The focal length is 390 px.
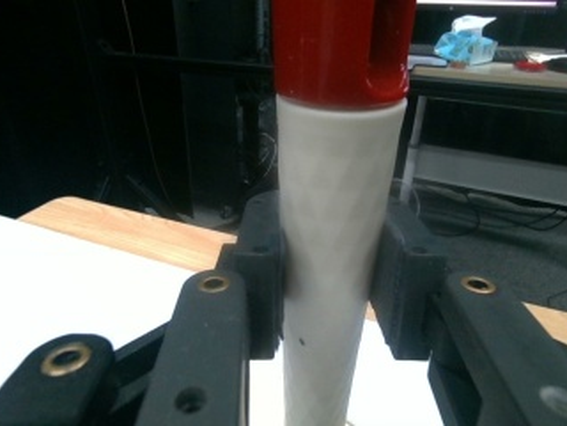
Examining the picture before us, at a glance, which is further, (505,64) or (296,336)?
(505,64)

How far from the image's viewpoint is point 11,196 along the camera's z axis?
45.15 inches

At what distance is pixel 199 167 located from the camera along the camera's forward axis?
139.3 centimetres

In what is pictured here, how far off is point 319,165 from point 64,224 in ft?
1.742

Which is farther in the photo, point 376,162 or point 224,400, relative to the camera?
point 376,162

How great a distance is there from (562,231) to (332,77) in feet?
6.540

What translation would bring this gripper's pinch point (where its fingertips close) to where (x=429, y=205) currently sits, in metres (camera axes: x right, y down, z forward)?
(0.690, -0.045, 1.718)

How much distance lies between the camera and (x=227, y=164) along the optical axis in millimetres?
1492

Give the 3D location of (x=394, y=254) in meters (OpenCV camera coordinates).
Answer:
(0.023, 0.009, 0.080)

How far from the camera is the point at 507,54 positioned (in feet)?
3.636

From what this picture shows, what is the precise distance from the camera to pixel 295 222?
8.2cm

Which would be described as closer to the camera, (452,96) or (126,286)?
(126,286)

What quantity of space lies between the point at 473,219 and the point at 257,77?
4.079ft

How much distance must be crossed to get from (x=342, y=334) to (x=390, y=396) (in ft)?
0.725

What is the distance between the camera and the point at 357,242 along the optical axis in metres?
0.081

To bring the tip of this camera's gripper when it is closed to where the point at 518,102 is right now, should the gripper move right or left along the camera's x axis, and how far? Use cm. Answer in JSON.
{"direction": "right", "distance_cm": 52.3}

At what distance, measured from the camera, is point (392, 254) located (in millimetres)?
81

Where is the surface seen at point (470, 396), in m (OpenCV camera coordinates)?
(0.033, 0.032, 0.067)

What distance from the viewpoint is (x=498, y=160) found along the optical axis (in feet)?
4.698

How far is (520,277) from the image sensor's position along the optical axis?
1391 millimetres

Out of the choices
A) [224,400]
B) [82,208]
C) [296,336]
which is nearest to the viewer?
[224,400]

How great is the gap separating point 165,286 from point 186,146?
998 millimetres

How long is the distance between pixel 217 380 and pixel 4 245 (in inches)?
19.70

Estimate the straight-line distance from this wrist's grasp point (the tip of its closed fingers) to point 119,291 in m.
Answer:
0.324

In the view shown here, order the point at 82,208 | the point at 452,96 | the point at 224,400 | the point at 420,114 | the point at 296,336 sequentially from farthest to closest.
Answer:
the point at 420,114 > the point at 452,96 > the point at 82,208 > the point at 296,336 > the point at 224,400

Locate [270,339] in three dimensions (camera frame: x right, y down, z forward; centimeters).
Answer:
(-0.3, 2.7, 8.1)

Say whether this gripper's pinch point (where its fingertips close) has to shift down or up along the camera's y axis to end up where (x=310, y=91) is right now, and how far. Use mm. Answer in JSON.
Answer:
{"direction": "up", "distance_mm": 27}
